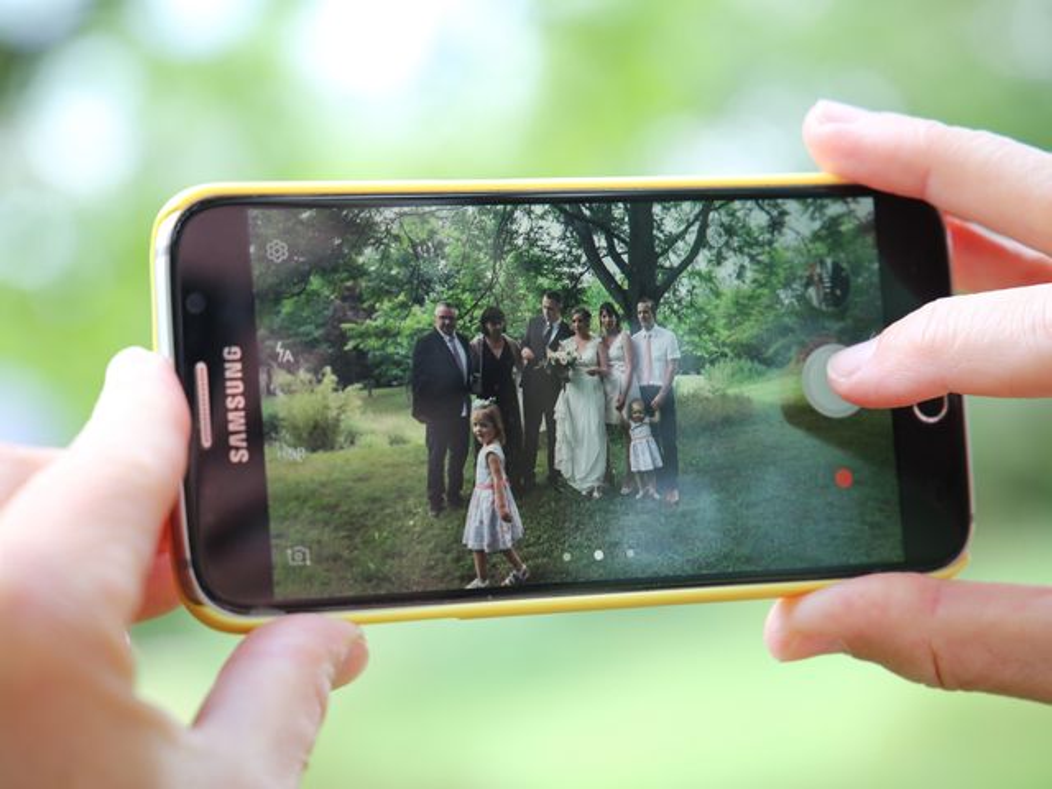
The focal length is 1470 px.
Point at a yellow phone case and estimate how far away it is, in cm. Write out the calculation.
Position in the image: (459, 607)
Endpoints: (156, 291), (959, 567)
Span in the image = sqrt((959 - 156)^2 + (567 - 291)^2) = 849 px
Physical span ≈ 14.9 cm
Depth = focal length * physical span / span in the image = 1470 * 14.9 / 849 = 25.8 cm
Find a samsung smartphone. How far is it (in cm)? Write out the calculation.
Position in the image: (372, 439)
Endpoints: (188, 393), (957, 400)
Span in the image = sqrt((957 - 188)^2 + (400 - 393)^2) = 769 px
Physical span ≈ 14.0 cm
Depth = focal length * physical span / span in the image = 1470 * 14.0 / 769 = 26.8 cm
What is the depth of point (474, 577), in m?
0.265
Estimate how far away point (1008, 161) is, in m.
0.275
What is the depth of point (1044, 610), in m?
0.253
